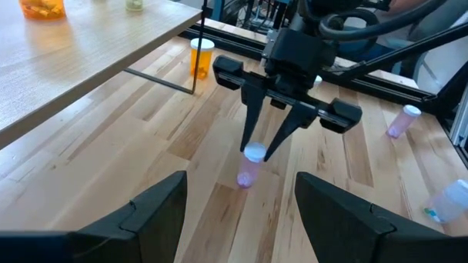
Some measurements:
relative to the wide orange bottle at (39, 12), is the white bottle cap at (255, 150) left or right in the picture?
Right.
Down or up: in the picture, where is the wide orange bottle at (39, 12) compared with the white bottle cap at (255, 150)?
Up.
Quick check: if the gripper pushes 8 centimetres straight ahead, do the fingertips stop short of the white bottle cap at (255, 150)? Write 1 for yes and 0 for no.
1
